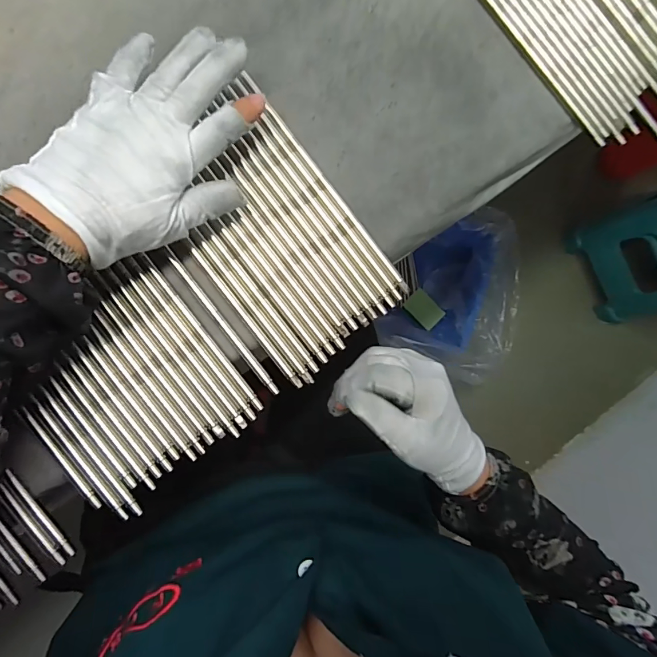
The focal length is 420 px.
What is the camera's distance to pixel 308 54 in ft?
1.03

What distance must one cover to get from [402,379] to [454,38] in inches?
10.71

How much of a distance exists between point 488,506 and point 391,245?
0.20m

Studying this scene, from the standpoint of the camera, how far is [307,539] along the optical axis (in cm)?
26.1

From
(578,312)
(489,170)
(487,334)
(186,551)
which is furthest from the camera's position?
(578,312)

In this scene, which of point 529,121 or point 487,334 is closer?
point 529,121

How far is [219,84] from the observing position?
10.32 inches

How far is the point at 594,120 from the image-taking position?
33.9 cm

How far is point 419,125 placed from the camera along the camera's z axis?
1.057 feet

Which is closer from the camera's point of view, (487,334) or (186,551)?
(186,551)

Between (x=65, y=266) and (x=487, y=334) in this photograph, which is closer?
(x=65, y=266)

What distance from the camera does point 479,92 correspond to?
32.8 centimetres

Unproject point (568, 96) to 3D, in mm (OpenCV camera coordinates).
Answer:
(195, -189, 341)

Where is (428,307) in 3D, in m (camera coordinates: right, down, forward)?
(0.254, -0.053, 1.069)

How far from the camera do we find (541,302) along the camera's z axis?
1.31 meters

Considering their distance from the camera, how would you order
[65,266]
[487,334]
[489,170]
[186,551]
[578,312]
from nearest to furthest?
[65,266]
[186,551]
[489,170]
[487,334]
[578,312]

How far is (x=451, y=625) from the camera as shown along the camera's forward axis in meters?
0.21

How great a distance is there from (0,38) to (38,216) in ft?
0.59

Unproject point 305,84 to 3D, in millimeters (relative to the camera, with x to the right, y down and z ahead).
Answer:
(-17, -182, 313)

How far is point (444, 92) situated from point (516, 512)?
12.54 inches

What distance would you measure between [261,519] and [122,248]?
8.25 inches

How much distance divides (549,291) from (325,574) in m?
1.27

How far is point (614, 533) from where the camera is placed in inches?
28.41
